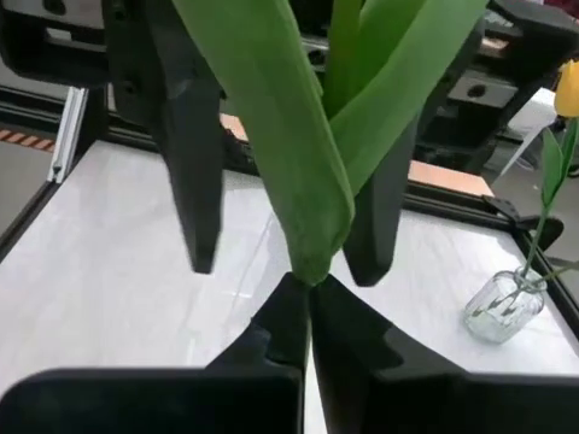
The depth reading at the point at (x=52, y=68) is 13.5 centimetres.
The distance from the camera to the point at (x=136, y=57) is 11.1 centimetres.
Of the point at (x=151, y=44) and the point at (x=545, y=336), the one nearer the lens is the point at (x=151, y=44).
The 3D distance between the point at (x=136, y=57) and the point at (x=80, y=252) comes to 37.4 centimetres.
